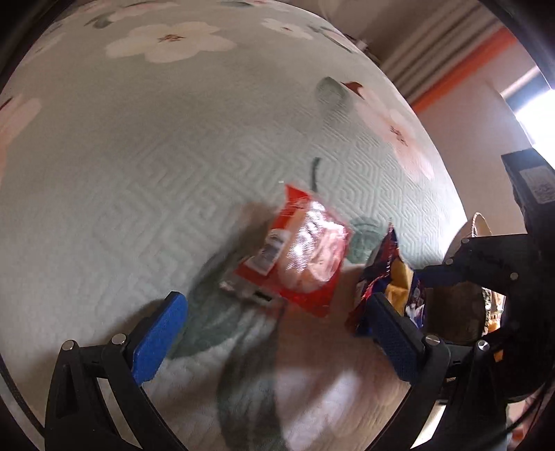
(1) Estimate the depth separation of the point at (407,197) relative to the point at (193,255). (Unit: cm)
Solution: The point at (407,197) is farther from the camera than the point at (193,255) by 11.9 centimetres.
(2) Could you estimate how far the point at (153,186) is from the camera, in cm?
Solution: In camera coordinates, the point at (153,186) has a depth of 12.6 centimetres.
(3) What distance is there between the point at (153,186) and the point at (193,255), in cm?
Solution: The estimated distance from the point at (193,255) to the point at (153,186) is 5.5 centimetres.
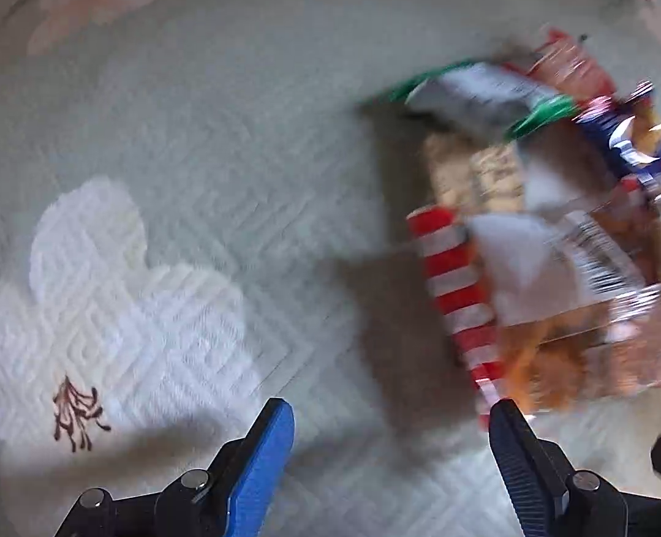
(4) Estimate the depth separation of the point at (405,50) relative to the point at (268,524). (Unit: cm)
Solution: The point at (405,50) is farther from the camera than the point at (268,524) by 5.9 centimetres.
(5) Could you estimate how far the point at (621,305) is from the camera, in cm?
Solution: In camera coordinates, the point at (621,305) has a depth of 11.1 centimetres.
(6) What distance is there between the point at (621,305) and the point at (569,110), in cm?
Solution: The estimated distance from the point at (569,110) to the point at (621,305) is 10.5 centimetres.
